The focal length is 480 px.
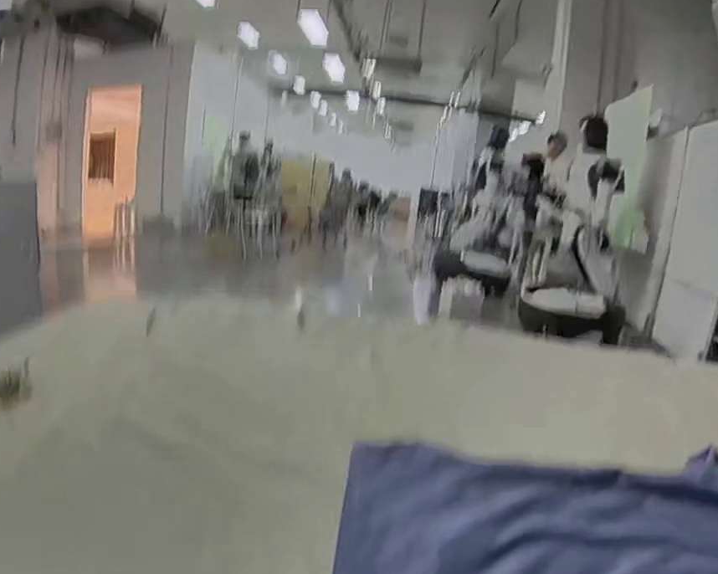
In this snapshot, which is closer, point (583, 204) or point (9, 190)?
point (9, 190)

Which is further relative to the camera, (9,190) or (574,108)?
(574,108)

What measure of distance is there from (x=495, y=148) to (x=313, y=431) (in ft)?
13.360

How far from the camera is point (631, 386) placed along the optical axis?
89.2 cm

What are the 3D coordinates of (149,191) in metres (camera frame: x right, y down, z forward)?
(-3.134, -1.569, 6.817)

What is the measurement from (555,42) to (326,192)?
13.021 ft

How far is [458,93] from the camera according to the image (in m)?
7.201

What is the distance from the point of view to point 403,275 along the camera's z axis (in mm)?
4977

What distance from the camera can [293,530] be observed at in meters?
0.389

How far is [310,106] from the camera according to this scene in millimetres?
7303

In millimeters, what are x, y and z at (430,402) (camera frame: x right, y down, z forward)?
(109, 172, 700)

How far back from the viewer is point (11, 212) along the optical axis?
6.887 ft

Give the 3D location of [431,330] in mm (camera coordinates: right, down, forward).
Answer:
(171, 99, 1116)

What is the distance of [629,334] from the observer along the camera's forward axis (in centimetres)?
352.8

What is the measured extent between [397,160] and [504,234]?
339.8 cm

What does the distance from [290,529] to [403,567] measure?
0.370 ft

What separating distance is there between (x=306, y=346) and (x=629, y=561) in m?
0.667

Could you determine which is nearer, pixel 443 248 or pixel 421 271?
pixel 443 248

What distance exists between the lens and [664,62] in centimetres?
548.3

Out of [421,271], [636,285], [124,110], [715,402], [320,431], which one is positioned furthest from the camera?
[124,110]

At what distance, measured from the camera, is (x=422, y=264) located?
5337mm

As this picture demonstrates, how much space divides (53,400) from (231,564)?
0.419m

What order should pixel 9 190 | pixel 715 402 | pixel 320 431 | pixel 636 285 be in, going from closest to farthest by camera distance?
pixel 320 431 → pixel 715 402 → pixel 9 190 → pixel 636 285
